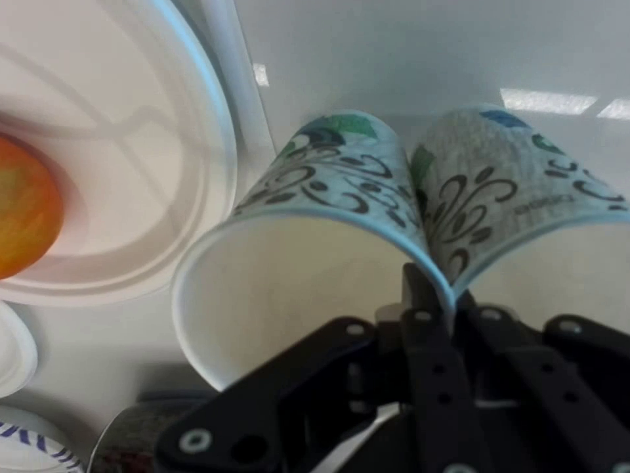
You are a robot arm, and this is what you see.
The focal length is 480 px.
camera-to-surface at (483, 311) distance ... 13 centimetres
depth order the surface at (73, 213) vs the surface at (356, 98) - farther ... the surface at (73, 213)
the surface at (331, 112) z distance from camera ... 22 centimetres
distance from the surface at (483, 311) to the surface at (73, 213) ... 23 centimetres
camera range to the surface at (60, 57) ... 22 centimetres
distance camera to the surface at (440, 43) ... 21 centimetres
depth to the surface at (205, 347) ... 16 centimetres
